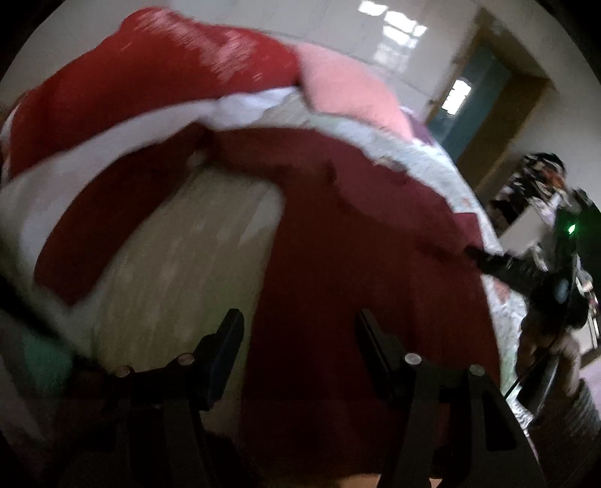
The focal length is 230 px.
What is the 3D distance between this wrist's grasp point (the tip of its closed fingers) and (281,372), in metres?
0.06

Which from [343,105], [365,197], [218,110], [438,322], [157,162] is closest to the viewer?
[157,162]

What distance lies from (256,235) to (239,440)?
0.582 ft

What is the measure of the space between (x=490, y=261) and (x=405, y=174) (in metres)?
0.28

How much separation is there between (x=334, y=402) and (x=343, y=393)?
10mm

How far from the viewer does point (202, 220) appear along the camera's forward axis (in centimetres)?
20.4

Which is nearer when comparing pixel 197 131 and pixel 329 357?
pixel 329 357

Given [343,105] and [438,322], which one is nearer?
[438,322]

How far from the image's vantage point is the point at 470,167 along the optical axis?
213.7 cm

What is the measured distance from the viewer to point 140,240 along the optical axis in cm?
16.5

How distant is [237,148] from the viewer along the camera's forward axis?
0.791 feet

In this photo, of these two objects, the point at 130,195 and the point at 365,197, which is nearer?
the point at 130,195

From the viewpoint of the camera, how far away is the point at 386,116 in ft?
1.94

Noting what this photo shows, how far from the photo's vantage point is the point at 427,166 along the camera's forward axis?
58.5 cm

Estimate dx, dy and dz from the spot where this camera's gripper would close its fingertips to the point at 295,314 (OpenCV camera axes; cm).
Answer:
(-0.3, 1.3, 4.4)

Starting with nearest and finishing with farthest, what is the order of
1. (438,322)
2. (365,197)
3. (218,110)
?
(438,322)
(365,197)
(218,110)

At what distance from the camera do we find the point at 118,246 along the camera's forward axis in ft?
0.49

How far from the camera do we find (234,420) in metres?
0.12

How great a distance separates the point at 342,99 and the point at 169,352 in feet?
2.14

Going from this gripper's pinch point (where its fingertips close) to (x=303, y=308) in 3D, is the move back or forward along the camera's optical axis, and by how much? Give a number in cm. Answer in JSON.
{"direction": "forward", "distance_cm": 4.9}

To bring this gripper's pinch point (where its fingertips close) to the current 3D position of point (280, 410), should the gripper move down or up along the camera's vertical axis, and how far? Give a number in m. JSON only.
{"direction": "down", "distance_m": 0.075}

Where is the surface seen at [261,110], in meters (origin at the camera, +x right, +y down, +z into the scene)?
(-0.082, -0.304, 0.423)

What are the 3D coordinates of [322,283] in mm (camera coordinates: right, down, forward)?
(20, 27, 199)

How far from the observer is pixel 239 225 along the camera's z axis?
218 mm

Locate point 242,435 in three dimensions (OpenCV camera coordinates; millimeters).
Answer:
(-39, 123, 117)

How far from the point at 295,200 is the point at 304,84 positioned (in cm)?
54.4

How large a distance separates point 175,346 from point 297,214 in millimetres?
169
